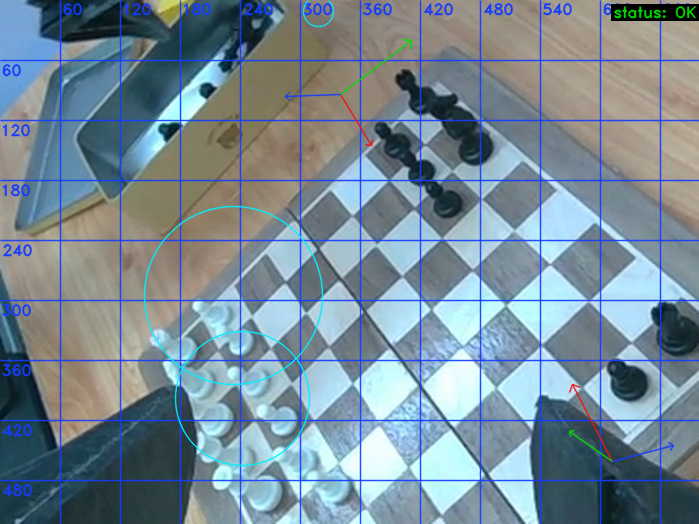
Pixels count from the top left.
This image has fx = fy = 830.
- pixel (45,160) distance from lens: 80 centimeters
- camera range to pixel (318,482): 40 centimeters
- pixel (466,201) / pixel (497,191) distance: 2 centimeters
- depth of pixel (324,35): 64 centimeters
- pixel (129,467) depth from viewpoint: 11 centimeters
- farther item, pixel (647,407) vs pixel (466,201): pixel (466,201)
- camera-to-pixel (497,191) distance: 44 centimeters
